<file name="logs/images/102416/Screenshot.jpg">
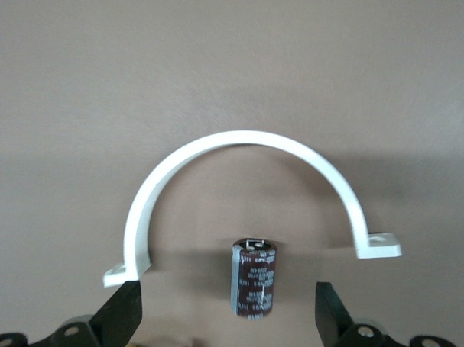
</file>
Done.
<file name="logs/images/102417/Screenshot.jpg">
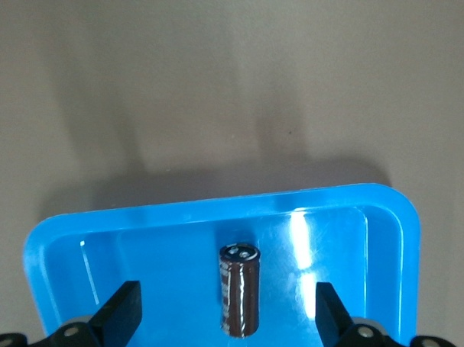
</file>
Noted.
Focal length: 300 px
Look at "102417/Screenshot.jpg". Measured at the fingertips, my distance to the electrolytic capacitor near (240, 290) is 3.8 centimetres.
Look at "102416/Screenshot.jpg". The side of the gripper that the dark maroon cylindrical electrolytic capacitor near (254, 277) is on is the right.
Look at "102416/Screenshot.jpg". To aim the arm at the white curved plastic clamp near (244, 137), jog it 0.9 centimetres right and 9.0 centimetres up.
